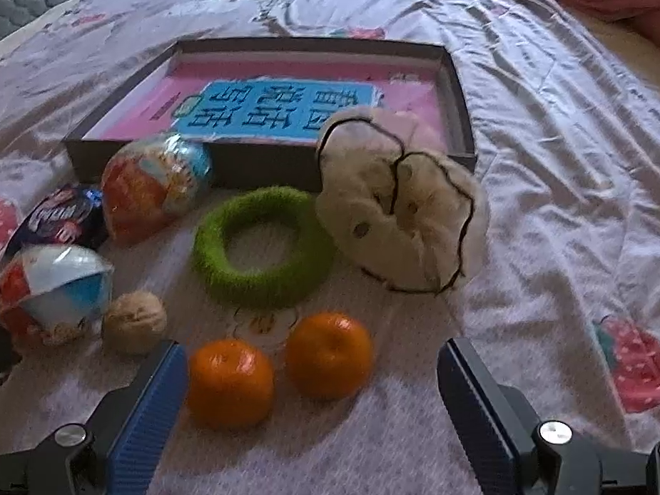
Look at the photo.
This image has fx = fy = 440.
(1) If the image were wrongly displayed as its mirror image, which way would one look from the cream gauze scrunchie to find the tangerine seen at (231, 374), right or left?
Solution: Right.
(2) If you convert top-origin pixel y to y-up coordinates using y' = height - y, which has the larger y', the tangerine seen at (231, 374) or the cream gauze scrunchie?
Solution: The cream gauze scrunchie.
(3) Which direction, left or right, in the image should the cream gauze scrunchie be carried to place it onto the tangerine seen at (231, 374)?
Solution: Left.
